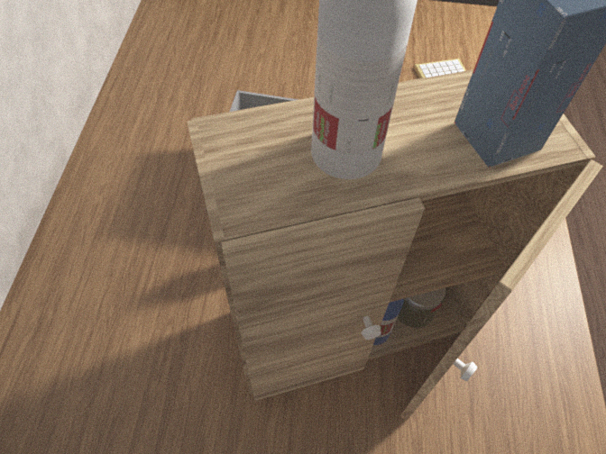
What's the z-distance of the spot at (535,213) from the camera? Tell me briefly. 26.7 inches from the camera.
Between the spot at (370,357) and the spot at (398,18), which is further from where the shot was taken? Answer in a sentence. I think the spot at (370,357).
Relative to the camera, is the spot at (426,227) farther off than the spot at (230,325)? Write 1 for yes and 0 for no. 0
How far does the camera sit from the spot at (455,298)? Tell me briefly. Estimated at 38.5 inches.
